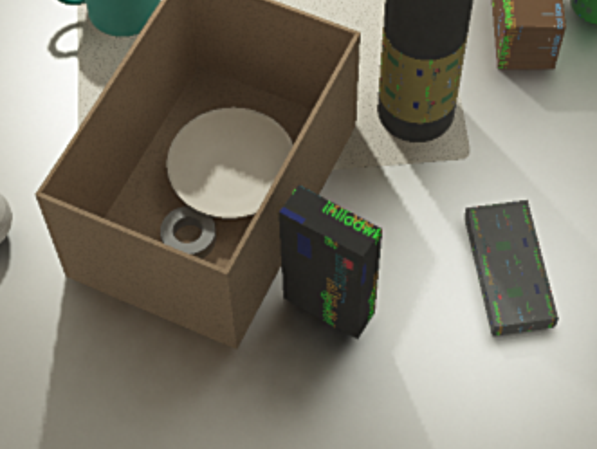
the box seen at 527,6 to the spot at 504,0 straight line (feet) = 0.1
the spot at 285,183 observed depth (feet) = 4.2
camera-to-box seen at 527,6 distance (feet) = 4.7
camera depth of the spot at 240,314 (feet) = 4.3
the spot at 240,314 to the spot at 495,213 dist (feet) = 1.0
